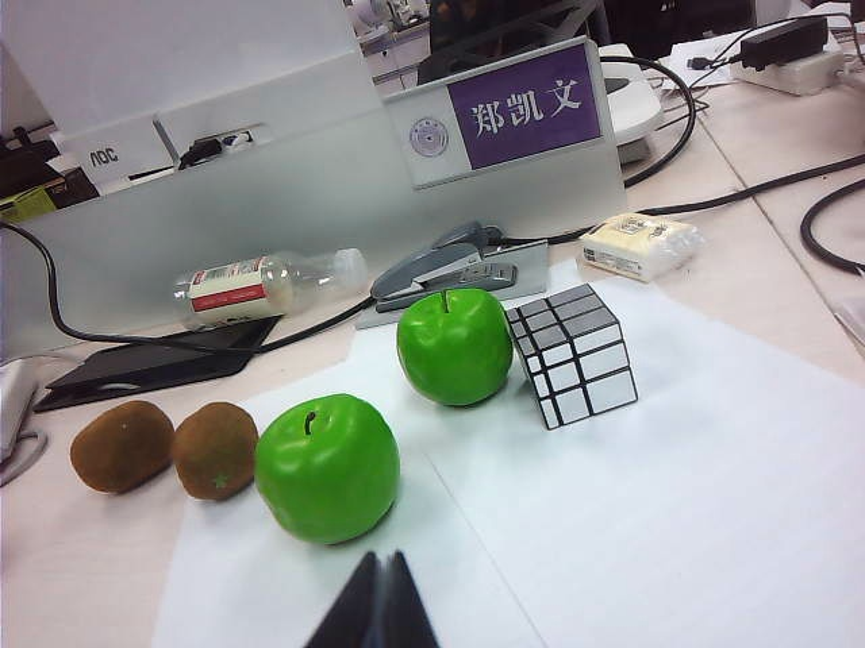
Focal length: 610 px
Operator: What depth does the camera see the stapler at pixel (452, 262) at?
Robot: 54.8 centimetres.
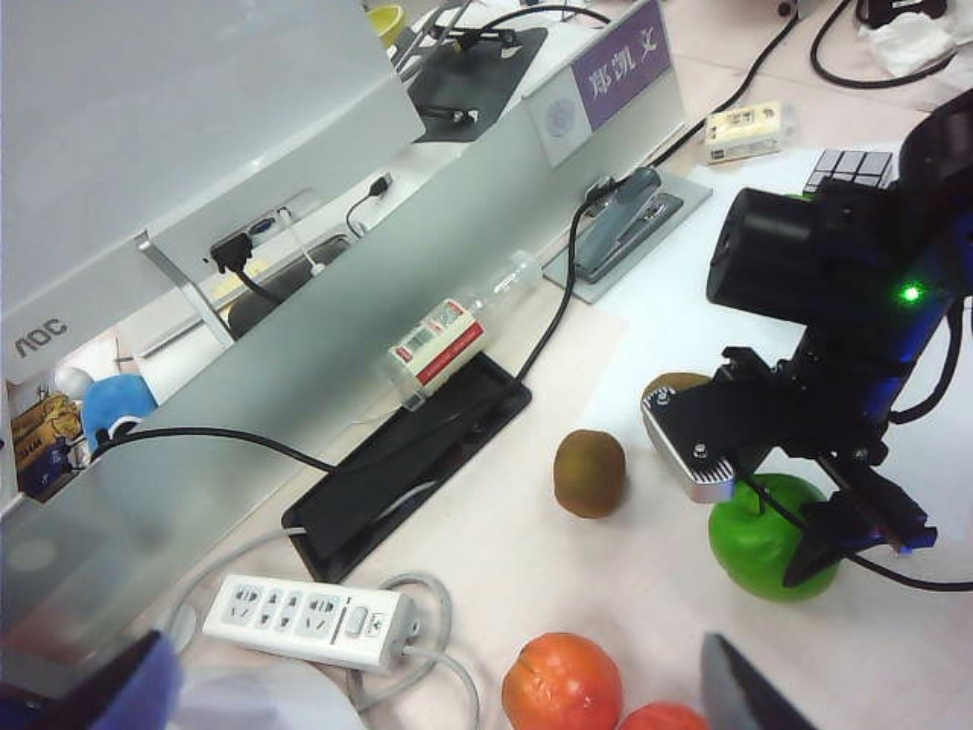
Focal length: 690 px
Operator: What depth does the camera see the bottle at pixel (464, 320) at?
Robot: 68.5 centimetres.
